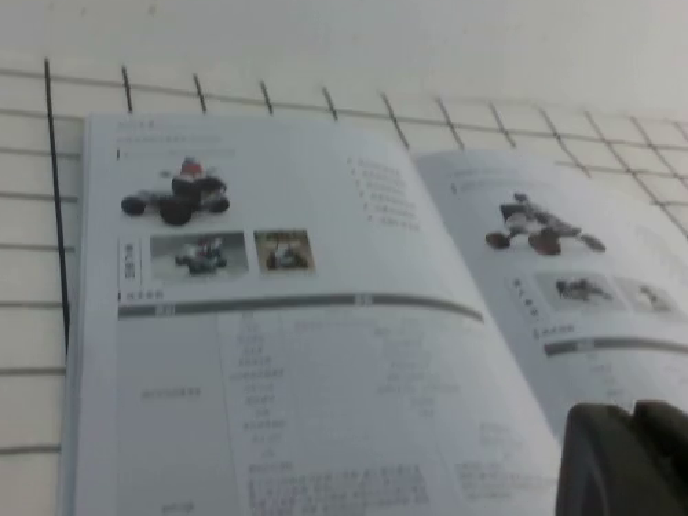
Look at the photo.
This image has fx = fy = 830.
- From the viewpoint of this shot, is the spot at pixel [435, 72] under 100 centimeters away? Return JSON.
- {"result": true}
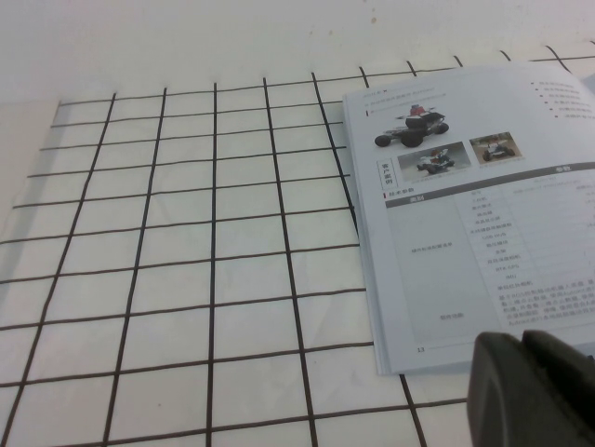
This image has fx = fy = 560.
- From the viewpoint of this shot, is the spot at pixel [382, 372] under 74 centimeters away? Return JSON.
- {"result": true}
